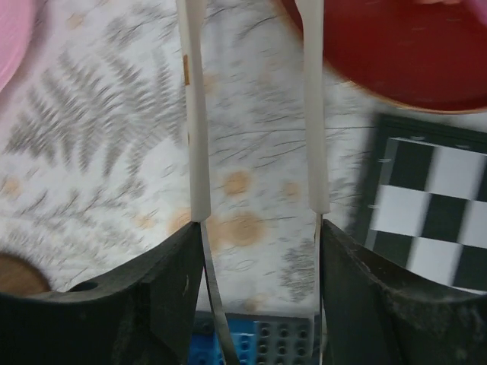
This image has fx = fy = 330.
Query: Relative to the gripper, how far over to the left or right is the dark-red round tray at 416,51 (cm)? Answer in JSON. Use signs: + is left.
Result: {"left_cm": -11.9}
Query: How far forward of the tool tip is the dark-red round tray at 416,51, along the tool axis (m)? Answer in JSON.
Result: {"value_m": 0.158}
